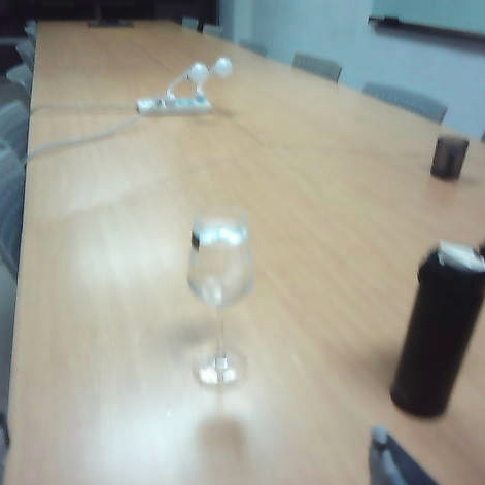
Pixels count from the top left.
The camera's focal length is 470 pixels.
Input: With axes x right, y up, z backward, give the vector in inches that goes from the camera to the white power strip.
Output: (-5.1, 20.9, -68.3)
